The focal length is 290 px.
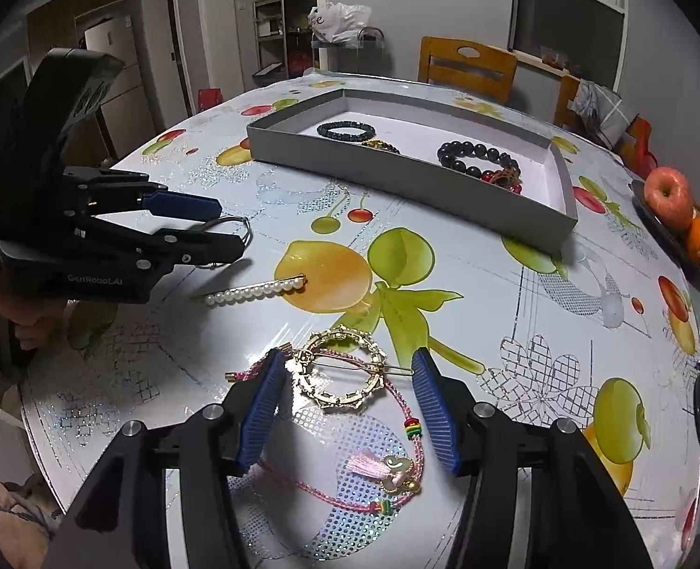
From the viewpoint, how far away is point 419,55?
1.012 m

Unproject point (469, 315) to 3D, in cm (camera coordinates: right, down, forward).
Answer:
(6.4, 1.6, 14.7)

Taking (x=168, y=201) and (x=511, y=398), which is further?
(x=168, y=201)

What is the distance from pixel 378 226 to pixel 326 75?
629mm

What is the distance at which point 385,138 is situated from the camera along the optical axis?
11.52 inches

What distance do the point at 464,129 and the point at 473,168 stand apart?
12.5cm

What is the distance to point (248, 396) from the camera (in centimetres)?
8.4

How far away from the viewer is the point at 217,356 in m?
0.130

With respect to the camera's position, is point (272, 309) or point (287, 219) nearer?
point (272, 309)

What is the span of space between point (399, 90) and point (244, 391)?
58.8cm

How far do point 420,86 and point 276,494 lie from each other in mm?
684

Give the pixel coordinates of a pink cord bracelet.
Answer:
[396, 447]

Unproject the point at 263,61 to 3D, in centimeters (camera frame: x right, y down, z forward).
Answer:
(-78.7, -204.6, 199.2)

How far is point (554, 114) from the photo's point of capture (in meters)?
0.856

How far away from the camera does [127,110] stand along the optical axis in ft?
6.731

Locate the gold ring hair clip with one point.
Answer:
(342, 372)

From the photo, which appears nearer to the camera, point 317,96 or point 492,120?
point 492,120

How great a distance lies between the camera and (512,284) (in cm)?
16.1

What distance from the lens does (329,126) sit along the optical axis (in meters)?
0.309
